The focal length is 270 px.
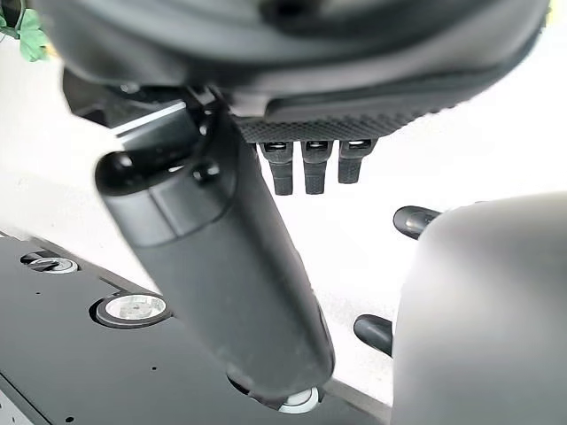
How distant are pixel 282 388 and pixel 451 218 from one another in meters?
0.103

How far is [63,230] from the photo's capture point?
2.631 feet

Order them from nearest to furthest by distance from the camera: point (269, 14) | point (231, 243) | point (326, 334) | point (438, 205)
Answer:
point (269, 14) → point (231, 243) → point (326, 334) → point (438, 205)

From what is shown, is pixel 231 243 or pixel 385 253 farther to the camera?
pixel 385 253

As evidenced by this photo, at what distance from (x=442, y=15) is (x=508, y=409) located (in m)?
0.100

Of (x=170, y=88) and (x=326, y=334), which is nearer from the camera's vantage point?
(x=170, y=88)

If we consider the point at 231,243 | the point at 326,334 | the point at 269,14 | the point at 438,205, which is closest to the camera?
the point at 269,14

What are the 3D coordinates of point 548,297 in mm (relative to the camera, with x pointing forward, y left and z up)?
(81, -83, -25)

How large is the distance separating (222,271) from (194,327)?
0.021 metres

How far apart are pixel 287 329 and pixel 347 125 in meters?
0.066

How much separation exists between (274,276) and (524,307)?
0.080 metres

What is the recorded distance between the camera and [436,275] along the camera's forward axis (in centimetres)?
10.4

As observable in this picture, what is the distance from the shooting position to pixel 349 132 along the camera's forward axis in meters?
0.088

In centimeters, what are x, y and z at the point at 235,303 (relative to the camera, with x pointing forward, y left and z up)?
(7.0, 1.2, -2.2)

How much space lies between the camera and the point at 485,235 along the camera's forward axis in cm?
10.6

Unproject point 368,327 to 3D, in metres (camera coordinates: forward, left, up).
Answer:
(0.526, -0.173, -0.215)

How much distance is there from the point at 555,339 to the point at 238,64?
0.361 ft

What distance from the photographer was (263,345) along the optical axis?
0.264 ft

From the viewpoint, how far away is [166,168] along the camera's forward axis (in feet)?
0.199

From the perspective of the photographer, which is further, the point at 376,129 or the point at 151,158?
the point at 376,129

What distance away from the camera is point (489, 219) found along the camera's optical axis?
0.363ft

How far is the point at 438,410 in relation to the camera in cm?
8.2

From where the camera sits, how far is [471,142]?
0.511 metres
